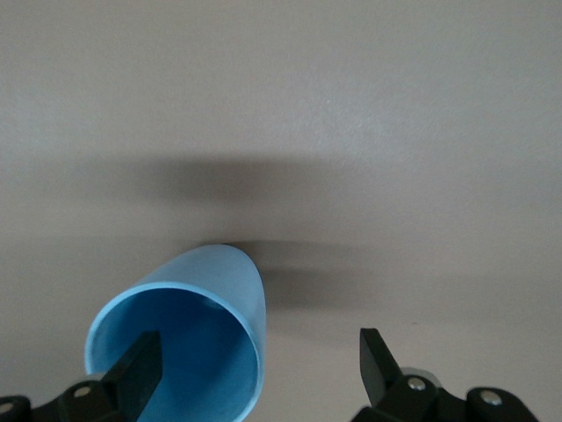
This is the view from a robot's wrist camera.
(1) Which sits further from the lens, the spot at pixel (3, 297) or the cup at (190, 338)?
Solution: The spot at pixel (3, 297), it's more distant.
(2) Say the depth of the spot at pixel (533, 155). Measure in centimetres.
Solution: I'd estimate 22.8 centimetres.
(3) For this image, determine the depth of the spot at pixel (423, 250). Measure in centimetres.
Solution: It's roughly 24.3 centimetres from the lens.
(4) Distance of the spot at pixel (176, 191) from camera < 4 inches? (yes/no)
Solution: no
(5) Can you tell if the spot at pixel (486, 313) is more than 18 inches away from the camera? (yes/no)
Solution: no
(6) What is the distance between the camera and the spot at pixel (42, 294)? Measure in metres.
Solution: The spot at pixel (42, 294) sits about 0.259 metres away.
